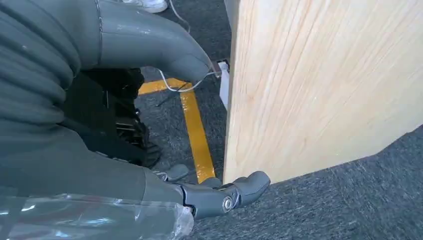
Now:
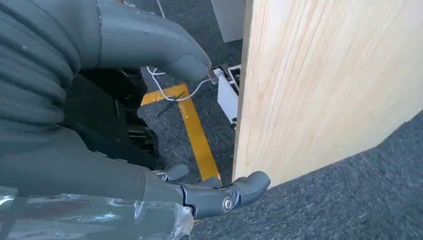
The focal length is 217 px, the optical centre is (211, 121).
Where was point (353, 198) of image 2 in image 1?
[345, 204]
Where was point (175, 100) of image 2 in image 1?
[177, 90]
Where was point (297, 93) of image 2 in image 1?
[289, 97]
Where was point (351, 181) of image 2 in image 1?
[345, 187]
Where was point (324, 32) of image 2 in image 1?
[319, 37]
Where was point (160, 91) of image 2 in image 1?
[164, 80]
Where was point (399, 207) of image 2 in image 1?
[391, 217]
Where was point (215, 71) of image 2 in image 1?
[220, 64]
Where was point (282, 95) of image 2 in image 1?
[273, 98]
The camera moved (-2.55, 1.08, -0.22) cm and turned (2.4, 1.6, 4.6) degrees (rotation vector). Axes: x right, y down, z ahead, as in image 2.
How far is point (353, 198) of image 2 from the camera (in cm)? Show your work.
In image 1: (345, 204)
Lens distortion: small
Corrected for the turn = (345, 204) rotated by (-2.4, -1.6, -4.6) degrees = (345, 202)
Disparity in x = 345 − 353 = -8 px, too small to triangulate
Depth by eye ≈ 64.5 cm
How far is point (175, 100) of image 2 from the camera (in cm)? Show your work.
In image 1: (177, 90)
Lens distortion: small
Corrected for the turn = (177, 90) rotated by (-2.4, -1.6, -4.6) degrees = (169, 102)
Disparity in x = 169 − 175 = -6 px, too small to triangulate
Depth by eye ≈ 89.2 cm
